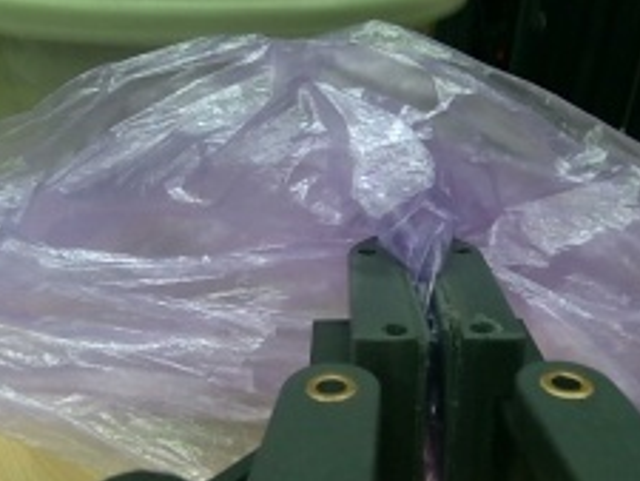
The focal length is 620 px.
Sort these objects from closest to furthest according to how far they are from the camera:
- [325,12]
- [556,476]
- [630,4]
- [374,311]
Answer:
[556,476]
[374,311]
[325,12]
[630,4]

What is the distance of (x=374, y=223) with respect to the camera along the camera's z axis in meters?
0.119

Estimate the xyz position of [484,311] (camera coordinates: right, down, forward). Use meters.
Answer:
(0.022, 0.009, 0.081)

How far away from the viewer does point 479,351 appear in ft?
0.247

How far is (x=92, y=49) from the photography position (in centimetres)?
17.5

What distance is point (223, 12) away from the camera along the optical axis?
6.54 inches

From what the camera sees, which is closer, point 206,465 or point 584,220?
point 206,465

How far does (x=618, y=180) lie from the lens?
0.498 ft

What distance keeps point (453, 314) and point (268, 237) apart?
6.1cm

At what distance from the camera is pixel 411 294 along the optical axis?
89 millimetres

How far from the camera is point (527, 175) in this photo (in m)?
0.147

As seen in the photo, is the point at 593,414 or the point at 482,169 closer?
the point at 593,414

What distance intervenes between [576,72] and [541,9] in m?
0.668

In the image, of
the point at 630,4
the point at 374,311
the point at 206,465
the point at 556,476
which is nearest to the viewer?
the point at 556,476

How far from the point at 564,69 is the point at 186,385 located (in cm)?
225.7

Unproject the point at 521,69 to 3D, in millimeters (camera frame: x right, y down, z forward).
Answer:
(530, -447, 1587)

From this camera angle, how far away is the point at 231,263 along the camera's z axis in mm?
132

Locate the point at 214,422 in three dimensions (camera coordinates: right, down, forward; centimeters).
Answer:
(-1.9, 3.4, 11.6)

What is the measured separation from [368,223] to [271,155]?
0.030m

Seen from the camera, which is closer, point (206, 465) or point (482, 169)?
point (206, 465)

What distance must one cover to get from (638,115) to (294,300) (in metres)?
2.155

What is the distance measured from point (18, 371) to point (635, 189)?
14.6 centimetres

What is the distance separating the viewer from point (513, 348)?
0.075 meters
